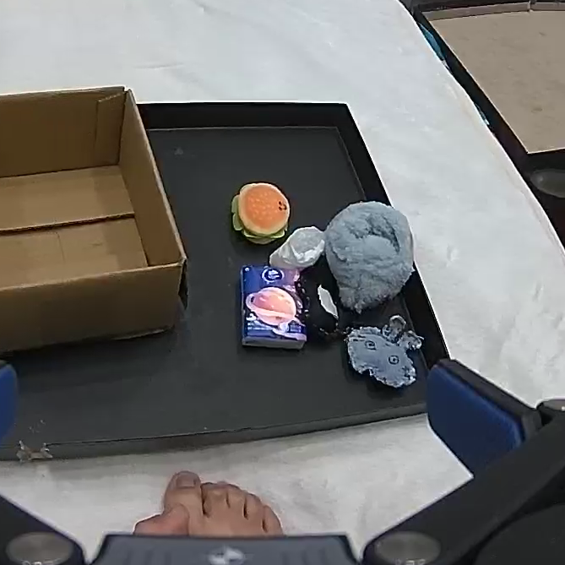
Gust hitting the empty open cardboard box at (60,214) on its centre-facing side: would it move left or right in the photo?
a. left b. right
a
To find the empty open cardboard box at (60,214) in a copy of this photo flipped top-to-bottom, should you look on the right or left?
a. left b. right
a
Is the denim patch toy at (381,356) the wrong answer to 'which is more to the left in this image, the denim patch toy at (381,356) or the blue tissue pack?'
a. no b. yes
b
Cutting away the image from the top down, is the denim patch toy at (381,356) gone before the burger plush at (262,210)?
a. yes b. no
b
